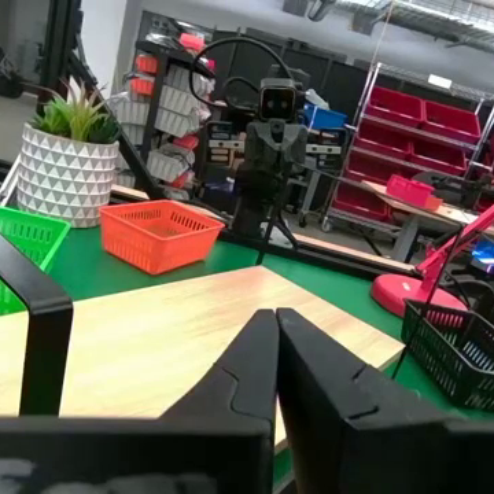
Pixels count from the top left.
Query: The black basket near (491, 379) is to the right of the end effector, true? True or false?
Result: true
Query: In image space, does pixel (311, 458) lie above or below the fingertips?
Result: below
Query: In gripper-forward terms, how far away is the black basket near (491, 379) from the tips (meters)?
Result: 0.257 m
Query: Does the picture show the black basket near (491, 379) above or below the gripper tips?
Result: below
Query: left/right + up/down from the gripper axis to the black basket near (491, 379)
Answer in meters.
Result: right: 0.240 m, down: 0.210 m
